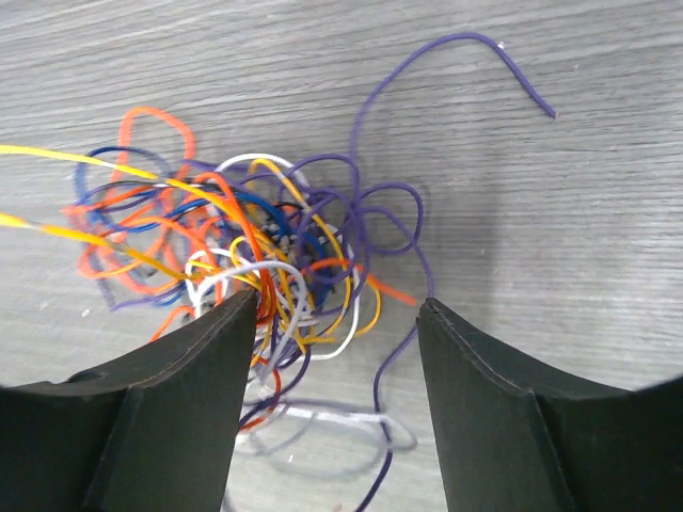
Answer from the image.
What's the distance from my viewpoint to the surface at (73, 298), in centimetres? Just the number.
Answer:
24.0
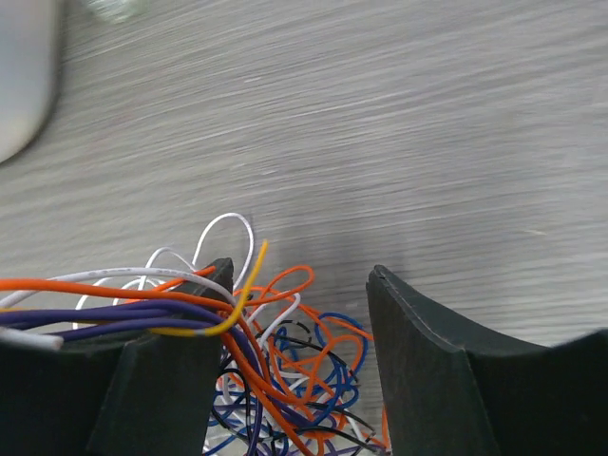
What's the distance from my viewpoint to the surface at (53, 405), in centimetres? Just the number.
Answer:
4.9
